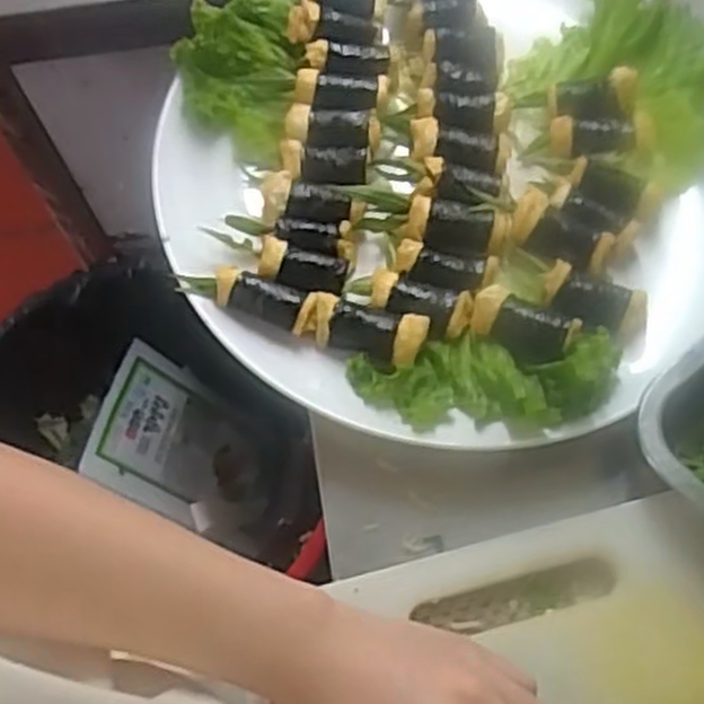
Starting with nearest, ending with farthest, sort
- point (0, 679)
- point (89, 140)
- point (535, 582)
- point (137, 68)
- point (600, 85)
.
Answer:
point (0, 679)
point (535, 582)
point (600, 85)
point (137, 68)
point (89, 140)

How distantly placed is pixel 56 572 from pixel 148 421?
0.666m

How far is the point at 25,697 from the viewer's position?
24.3 cm

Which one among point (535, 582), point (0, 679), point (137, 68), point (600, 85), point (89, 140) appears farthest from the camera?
point (89, 140)

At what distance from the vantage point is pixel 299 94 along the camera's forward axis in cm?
52.9

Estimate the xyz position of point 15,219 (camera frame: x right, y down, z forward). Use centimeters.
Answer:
(-56.2, -22.2, 150.6)

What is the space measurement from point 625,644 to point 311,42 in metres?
0.382

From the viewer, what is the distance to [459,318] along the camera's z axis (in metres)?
0.472

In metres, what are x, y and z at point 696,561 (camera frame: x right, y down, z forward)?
(0.173, 0.105, 0.429)

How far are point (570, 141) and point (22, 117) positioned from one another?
1.631 ft

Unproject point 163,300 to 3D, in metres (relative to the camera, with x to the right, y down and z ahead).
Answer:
(-0.207, -0.056, 0.983)

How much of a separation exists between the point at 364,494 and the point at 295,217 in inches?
6.26

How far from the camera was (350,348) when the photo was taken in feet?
1.547

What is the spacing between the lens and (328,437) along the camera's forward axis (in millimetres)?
471

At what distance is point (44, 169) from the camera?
0.865 meters

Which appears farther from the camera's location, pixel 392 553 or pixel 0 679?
pixel 392 553

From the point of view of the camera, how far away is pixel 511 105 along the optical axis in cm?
53.1

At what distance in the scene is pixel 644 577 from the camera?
0.430 meters

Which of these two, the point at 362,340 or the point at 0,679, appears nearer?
the point at 0,679

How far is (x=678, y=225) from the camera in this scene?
50.5 centimetres

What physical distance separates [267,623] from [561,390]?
0.613ft

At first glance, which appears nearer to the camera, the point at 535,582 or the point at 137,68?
the point at 535,582

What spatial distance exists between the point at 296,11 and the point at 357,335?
21.0 centimetres
